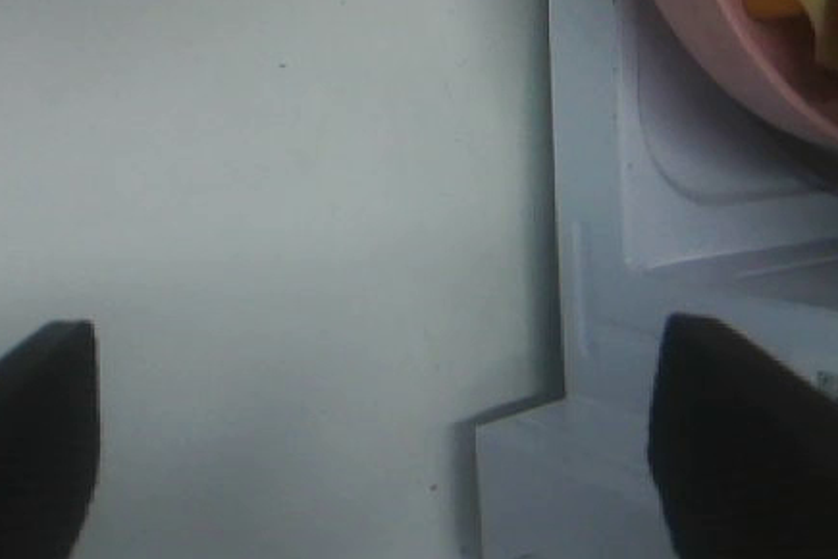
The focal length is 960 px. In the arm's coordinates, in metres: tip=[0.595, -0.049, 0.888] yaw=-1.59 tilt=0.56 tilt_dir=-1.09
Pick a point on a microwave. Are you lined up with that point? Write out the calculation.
Microwave: pixel (786, 205)
Where the gripper would land: (97, 208)
Gap right in the image ≈ 0.197 m
Gap up in the image ≈ -0.007 m
Image right, in the arm's axes = (cos(yaw), sin(yaw)) = (cos(-1.59), sin(-1.59)) = (-0.019, -1.000)
Image up, in the arm's axes = (-sin(yaw), cos(yaw)) = (1.000, -0.019)
Move = gap right × image right + gap up × image up = 0.197 × (-0.019, -1.000) + (-0.007) × (1.000, -0.019) = (-0.011, -0.197) m
Target = tip + move = (0.595, -0.049) + (-0.011, -0.197) = (0.584, -0.246) m
Distance to move = √((-0.011)² + (-0.197)²) = 0.197 m
Lined up (within 0.02 m)? 0.197 ≥ 0.02, so no
